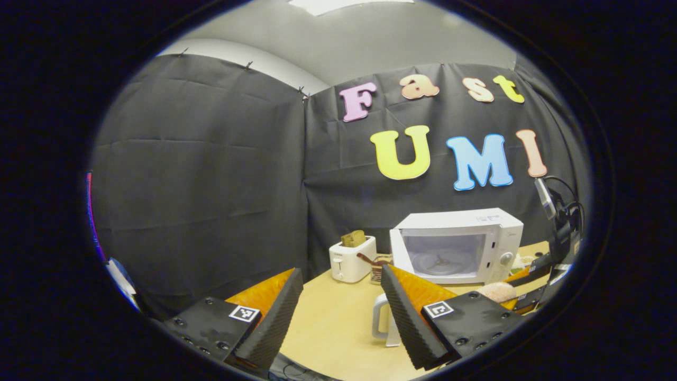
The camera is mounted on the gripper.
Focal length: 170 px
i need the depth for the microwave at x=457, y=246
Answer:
60.5 cm
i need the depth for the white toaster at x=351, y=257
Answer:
59.4 cm
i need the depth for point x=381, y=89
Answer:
99.0 cm
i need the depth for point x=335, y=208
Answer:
106.2 cm
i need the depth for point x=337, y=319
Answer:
37.7 cm
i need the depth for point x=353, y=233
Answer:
69.5 cm
